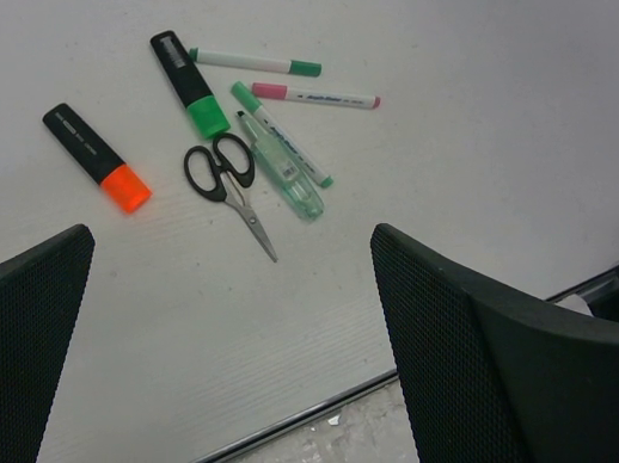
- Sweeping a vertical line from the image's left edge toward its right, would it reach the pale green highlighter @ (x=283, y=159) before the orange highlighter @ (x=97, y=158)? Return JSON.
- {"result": "no"}
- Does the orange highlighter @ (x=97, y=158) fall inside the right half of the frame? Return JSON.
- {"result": "no"}
